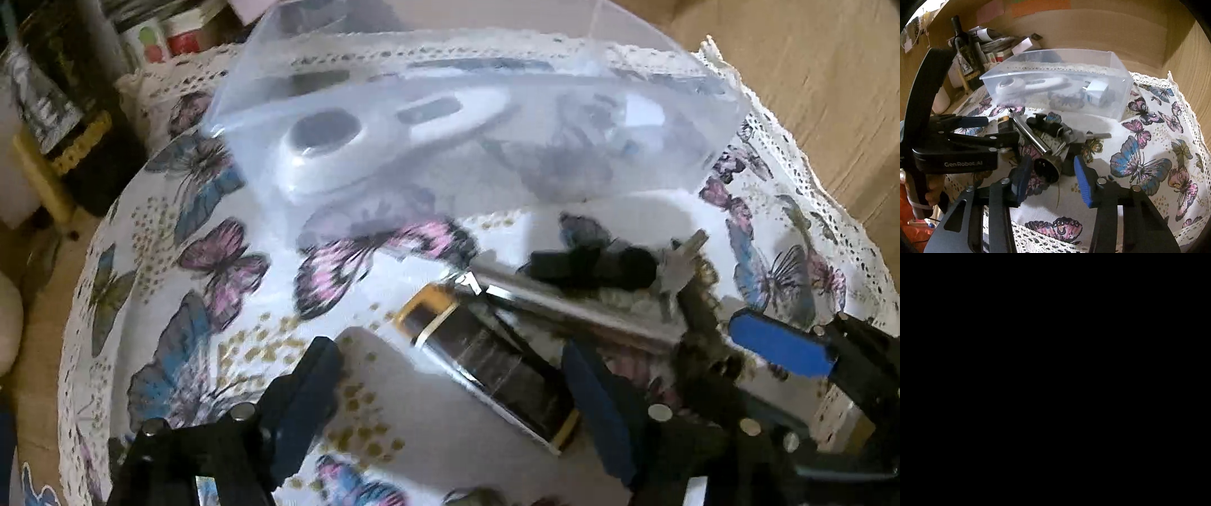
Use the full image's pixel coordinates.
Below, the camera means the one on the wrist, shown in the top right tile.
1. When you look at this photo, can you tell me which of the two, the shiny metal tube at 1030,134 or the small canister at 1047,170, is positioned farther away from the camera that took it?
shiny metal tube
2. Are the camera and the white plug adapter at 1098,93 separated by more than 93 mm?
yep
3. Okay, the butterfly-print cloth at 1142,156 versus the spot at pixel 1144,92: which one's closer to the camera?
butterfly-print cloth at 1142,156
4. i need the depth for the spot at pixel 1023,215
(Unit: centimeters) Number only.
10.2
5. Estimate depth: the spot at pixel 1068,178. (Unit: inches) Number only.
5.0
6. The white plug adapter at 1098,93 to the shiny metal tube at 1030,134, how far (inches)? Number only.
4.3
